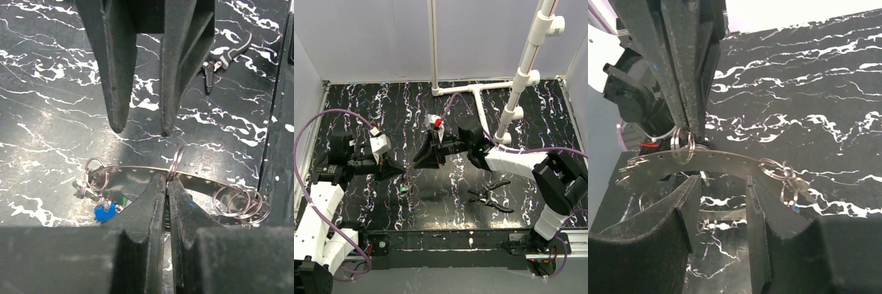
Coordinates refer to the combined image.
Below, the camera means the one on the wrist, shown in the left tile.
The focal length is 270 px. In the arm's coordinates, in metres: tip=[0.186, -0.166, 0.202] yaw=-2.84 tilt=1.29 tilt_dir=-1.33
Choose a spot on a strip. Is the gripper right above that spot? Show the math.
Strip: pixel (124, 174)
Spot straight below the gripper: (138, 224)
Error right in the image ≈ -0.020 m
Error up in the image ≈ 0.060 m
Image right, in the arm's axes = (cos(yaw), sin(yaw)) = (cos(-2.84), sin(-2.84)) = (-0.955, -0.297)
Image up, in the arm's axes = (-sin(yaw), cos(yaw)) = (0.297, -0.955)
Move = error right × image right + error up × image up = -0.020 × (-0.955, -0.297) + 0.060 × (0.297, -0.955) = (0.037, -0.051) m
New position = tip + move = (0.186, -0.166) + (0.037, -0.051) = (0.223, -0.217) m
Distance to move = √(0.037² + (-0.051)²) = 0.063 m
Lined up (within 0.02 m)? 0.063 ≥ 0.02, so no
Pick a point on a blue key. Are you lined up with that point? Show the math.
Blue key: pixel (103, 212)
Spot straight below the gripper: (138, 224)
Error right in the image ≈ -0.041 m
Error up in the image ≈ 0.012 m
Image right, in the arm's axes = (cos(yaw), sin(yaw)) = (cos(-2.84), sin(-2.84)) = (-0.955, -0.297)
Image up, in the arm's axes = (-sin(yaw), cos(yaw)) = (0.297, -0.955)
Move = error right × image right + error up × image up = -0.041 × (-0.955, -0.297) + 0.012 × (0.297, -0.955) = (0.043, 0.001) m
New position = tip + move = (0.186, -0.166) + (0.043, 0.001) = (0.229, -0.165) m
Distance to move = √(0.043² + 0.001²) = 0.043 m
Lined up (within 0.02 m)? 0.043 ≥ 0.02, so no
